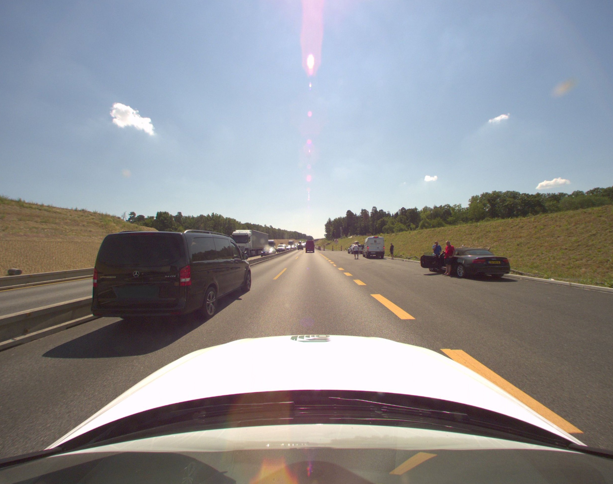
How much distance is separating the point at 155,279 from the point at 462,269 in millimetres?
12249

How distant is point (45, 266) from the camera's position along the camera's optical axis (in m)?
31.1

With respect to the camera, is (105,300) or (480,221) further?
(480,221)

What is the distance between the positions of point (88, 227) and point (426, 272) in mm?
70244

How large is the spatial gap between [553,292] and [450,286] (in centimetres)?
274

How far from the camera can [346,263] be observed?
67.8 feet

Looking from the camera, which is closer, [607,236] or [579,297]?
[579,297]

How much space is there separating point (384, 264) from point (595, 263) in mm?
11235

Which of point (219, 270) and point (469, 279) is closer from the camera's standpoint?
point (219, 270)

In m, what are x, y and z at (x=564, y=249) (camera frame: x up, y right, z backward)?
(-0.38, 12.50, -11.60)

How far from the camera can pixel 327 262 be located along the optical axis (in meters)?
21.5

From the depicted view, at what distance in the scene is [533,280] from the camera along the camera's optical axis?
33.1ft

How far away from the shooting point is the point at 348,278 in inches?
446

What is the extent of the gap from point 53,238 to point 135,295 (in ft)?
167

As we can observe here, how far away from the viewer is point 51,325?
440 cm

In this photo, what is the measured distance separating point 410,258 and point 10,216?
63814 millimetres

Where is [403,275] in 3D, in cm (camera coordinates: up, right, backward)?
(-168, 498, -1235)

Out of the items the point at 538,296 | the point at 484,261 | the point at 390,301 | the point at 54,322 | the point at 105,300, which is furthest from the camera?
the point at 484,261

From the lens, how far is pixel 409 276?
11667mm

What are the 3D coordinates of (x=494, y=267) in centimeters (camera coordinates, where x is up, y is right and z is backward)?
(-108, 801, -1020)

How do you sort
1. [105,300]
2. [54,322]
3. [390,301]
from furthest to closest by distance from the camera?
1. [390,301]
2. [54,322]
3. [105,300]

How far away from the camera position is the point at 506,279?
10396mm

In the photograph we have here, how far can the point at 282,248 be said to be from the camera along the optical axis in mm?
56169
